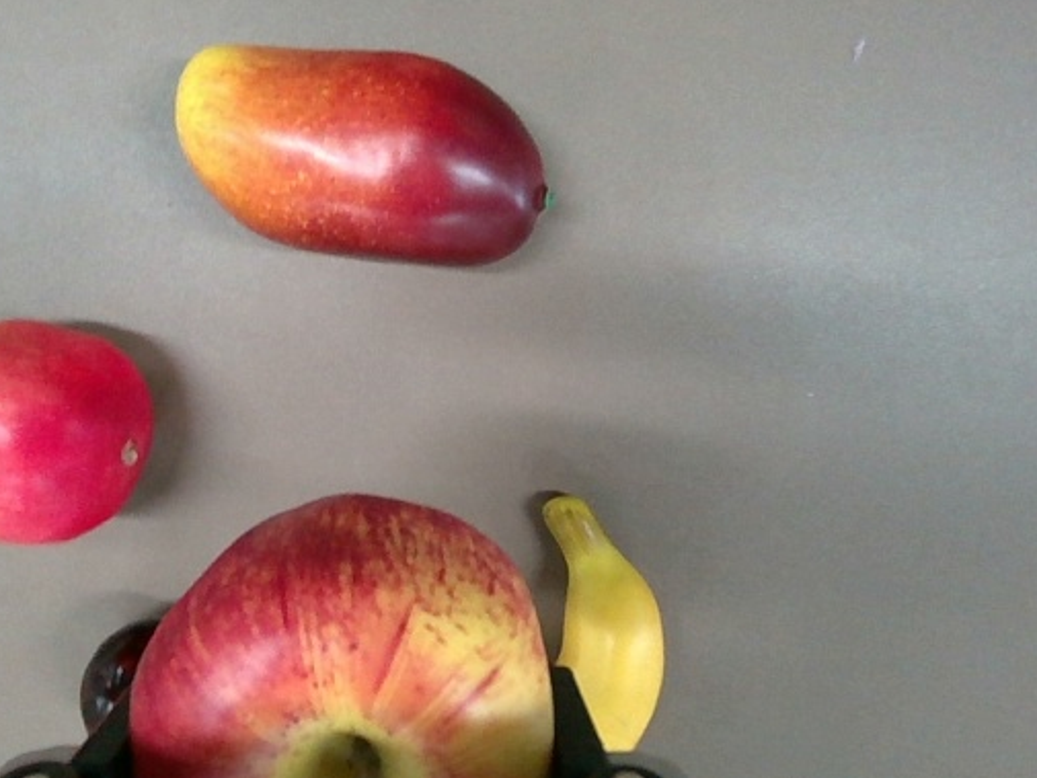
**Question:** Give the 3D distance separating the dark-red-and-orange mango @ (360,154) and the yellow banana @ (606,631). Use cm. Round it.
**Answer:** 19 cm

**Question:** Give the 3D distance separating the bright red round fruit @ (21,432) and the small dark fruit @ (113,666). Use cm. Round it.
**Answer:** 10 cm

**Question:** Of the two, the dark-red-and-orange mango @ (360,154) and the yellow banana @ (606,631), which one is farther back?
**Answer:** the yellow banana

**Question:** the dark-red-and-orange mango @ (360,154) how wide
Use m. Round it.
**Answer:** 0.06 m

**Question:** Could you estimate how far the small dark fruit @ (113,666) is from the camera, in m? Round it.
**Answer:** 0.29 m

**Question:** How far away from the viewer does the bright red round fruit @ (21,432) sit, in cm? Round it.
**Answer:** 24 cm

